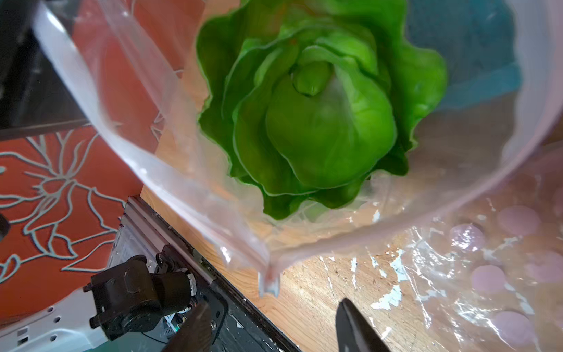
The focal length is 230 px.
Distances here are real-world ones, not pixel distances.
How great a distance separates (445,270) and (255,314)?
25.4cm

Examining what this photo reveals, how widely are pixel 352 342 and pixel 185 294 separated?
0.380 meters

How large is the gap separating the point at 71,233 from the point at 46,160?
166 millimetres

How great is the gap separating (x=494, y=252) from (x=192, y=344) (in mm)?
275

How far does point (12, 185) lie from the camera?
1.364 feet

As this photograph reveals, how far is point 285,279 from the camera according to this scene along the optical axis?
1.064 ft

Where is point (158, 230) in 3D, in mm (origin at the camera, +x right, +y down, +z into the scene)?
(-275, 114, 503)

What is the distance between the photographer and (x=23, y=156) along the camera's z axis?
41.7 centimetres

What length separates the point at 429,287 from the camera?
241mm

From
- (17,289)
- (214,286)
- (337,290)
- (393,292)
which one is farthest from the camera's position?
(17,289)

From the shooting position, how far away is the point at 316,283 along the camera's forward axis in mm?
302

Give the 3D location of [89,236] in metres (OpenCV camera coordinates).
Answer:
(-0.466, 0.137, 0.542)

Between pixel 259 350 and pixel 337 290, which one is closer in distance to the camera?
pixel 337 290

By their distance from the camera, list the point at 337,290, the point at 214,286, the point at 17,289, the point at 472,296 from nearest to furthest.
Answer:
1. the point at 472,296
2. the point at 337,290
3. the point at 214,286
4. the point at 17,289

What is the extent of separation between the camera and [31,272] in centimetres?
47.5

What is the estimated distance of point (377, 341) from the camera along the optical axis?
71 millimetres

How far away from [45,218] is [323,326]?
0.585m

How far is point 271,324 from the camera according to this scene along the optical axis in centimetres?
32.5

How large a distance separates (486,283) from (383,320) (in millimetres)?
104

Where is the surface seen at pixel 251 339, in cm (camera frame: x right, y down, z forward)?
(-4.6, 22.7, 33.5)

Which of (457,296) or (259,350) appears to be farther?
(259,350)

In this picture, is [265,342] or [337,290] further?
[265,342]

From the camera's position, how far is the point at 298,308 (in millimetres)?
308
